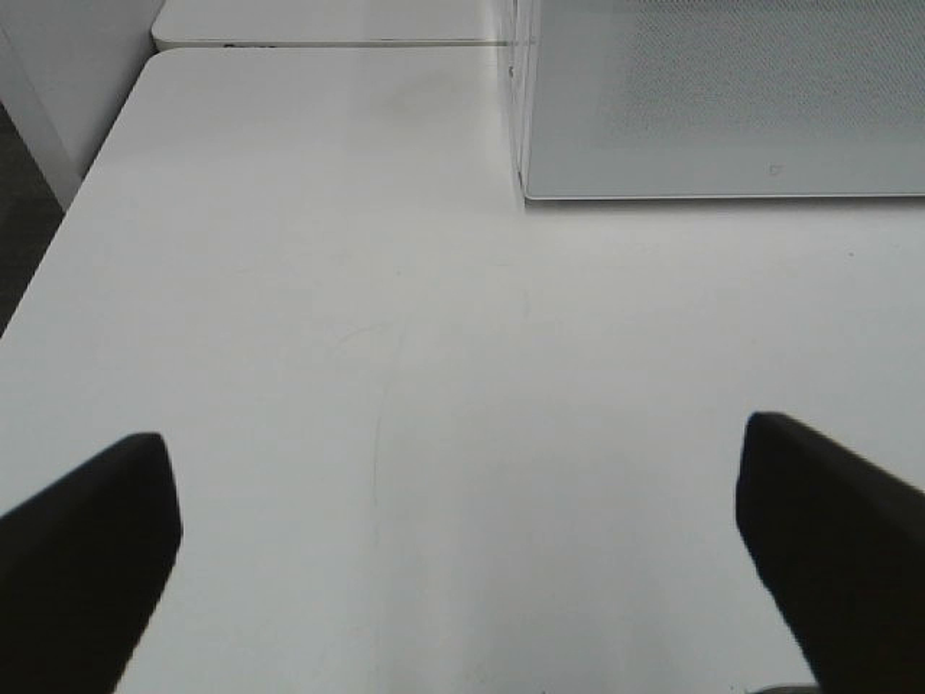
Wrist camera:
The approach-axis offset between the TCP and the microwave at x=643, y=97 is 39 centimeters.
Centering the claw on the microwave at x=643, y=97 means moving it 13 centimeters to the right and 4 centimeters up.
